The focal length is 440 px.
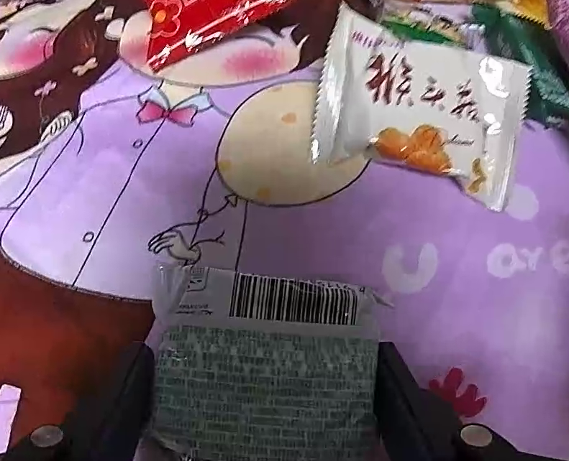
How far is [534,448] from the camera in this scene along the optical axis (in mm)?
130

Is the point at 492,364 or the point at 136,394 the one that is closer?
the point at 136,394

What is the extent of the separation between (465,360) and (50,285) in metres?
0.156

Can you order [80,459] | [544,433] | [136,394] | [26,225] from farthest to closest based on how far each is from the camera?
[26,225], [544,433], [136,394], [80,459]

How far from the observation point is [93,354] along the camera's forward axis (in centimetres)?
14.1

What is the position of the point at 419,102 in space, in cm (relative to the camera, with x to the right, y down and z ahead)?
(5.2, -4.9, 16.0)

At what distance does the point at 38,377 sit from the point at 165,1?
16.8 centimetres

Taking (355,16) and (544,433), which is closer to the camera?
(544,433)

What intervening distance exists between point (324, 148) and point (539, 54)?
0.418 ft

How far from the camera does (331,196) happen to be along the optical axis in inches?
6.63

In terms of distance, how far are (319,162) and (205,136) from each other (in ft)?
0.156

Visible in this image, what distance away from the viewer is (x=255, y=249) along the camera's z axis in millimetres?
160

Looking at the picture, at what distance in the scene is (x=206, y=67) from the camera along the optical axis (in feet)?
0.628

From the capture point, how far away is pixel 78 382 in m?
0.137

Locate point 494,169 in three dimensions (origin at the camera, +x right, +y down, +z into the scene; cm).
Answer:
(8.5, -2.5, 16.4)

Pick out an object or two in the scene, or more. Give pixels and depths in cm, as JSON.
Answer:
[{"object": "grey-green snack packet", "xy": [265, 412], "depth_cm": 10.2}, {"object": "purple cartoon tablecloth", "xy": [42, 212], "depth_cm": 16.4}, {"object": "white packet", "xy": [424, 110], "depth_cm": 16.0}]

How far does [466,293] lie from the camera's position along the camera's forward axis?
0.156m

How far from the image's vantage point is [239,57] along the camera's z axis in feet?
0.639
